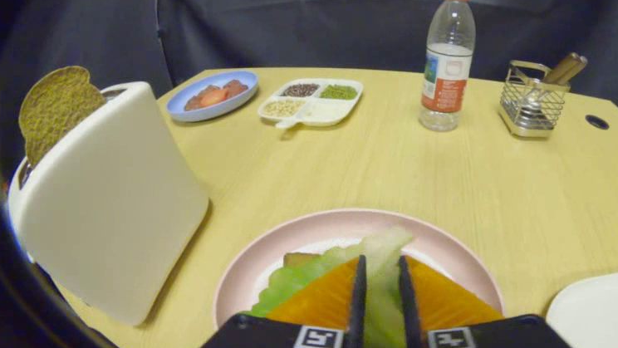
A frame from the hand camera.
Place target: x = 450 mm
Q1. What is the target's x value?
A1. 450 mm

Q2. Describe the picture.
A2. A gripper holds a green leaf over a pink plate on a wooden table, with a toaster, a bottle, a divided dish, a plate of food and a wire utensil holder around it.

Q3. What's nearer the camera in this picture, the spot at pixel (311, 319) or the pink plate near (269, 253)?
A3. spot at pixel (311, 319)

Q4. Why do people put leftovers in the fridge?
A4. The cold slows spoilage, so the food stays safe to eat for longer.

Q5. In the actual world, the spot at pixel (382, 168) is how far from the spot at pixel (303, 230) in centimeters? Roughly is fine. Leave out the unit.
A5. 14

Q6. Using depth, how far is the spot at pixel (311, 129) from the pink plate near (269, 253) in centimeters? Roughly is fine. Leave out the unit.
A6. 24

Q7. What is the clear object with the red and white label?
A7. It is a plastic bottle.

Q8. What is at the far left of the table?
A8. It is a white toaster with a slice of bread sticking out.

